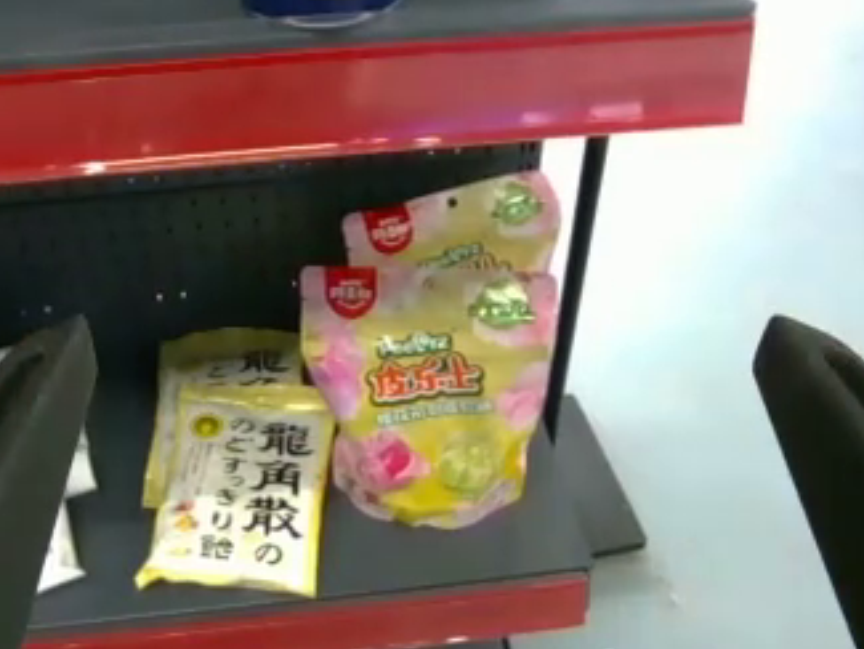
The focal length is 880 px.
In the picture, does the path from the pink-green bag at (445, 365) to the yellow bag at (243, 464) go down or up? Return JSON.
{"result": "down"}

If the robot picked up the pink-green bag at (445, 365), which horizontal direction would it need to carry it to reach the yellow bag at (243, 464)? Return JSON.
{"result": "left"}

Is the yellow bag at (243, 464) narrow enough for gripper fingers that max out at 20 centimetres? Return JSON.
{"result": true}

